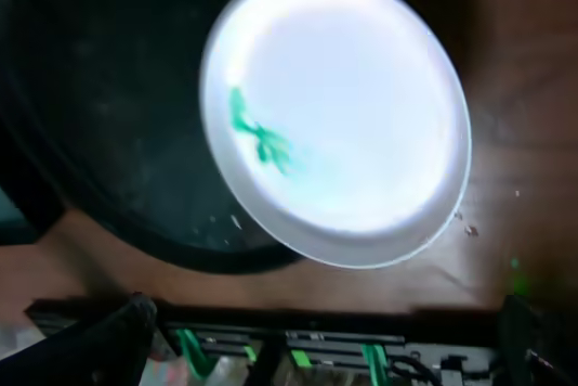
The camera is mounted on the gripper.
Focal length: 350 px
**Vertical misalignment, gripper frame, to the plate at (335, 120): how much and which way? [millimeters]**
up 16 millimetres

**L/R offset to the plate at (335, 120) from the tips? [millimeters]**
right 9 millimetres

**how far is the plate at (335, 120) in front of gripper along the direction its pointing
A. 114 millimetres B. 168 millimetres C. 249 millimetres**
B.

